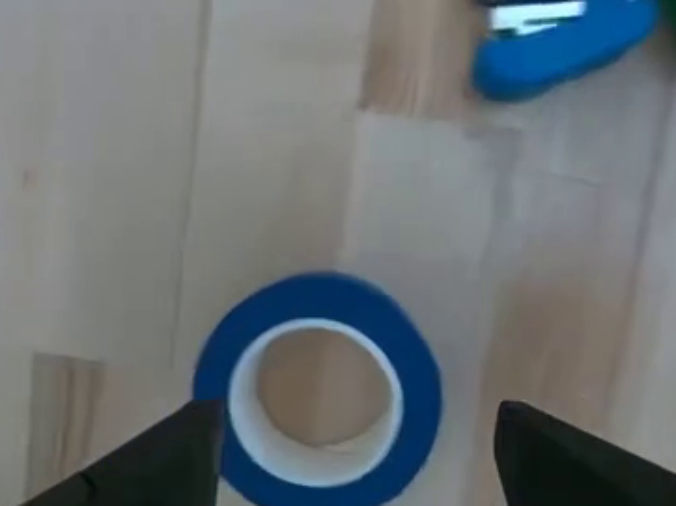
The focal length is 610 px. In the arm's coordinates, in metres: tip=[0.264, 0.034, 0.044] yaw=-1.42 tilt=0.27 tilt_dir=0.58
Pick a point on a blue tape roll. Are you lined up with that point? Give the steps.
Blue tape roll: pixel (318, 396)
Where the gripper would land: (366, 362)
Gap right in the image ≈ -0.014 m
Gap up in the image ≈ -0.010 m
Image right, in the arm's axes = (cos(yaw), sin(yaw)) = (cos(-1.42), sin(-1.42)) = (0.150, -0.989)
Image up, in the arm's axes = (-sin(yaw), cos(yaw)) = (0.989, 0.150)
Move = gap right × image right + gap up × image up = -0.014 × (0.150, -0.989) + (-0.010) × (0.989, 0.150) = (-0.012, 0.012) m
Target = tip + move = (0.264, 0.034) + (-0.012, 0.012) = (0.252, 0.046) m
Length of the move = √((-0.012)² + 0.012²) = 0.017 m
Lined up (within 0.02 m)? 0.017 < 0.02, so yes
